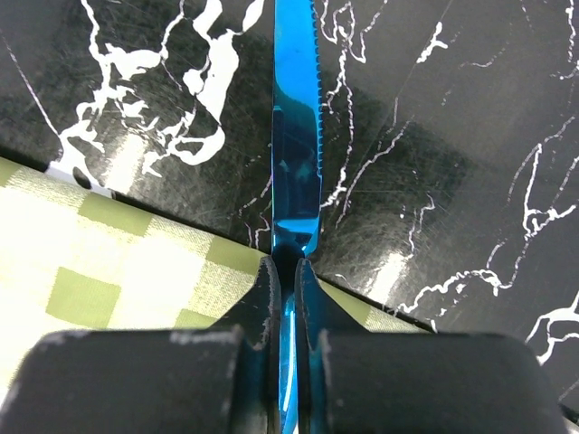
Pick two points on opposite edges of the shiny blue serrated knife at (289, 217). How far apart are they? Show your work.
Actual span: about 1.8 cm
Edge pixels: (272, 217), (318, 217)
Span in pixels = 318 - 272 = 46 px
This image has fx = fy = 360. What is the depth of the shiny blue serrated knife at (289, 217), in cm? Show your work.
Depth = focal length * actual span / span in pixels = 360 * 1.8 / 46 = 14.1 cm
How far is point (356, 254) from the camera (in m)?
0.156
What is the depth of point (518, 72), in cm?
14.0
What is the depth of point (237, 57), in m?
0.133
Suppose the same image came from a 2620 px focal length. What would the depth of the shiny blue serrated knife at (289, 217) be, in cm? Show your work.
Depth = focal length * actual span / span in pixels = 2620 * 1.8 / 46 = 102.5 cm
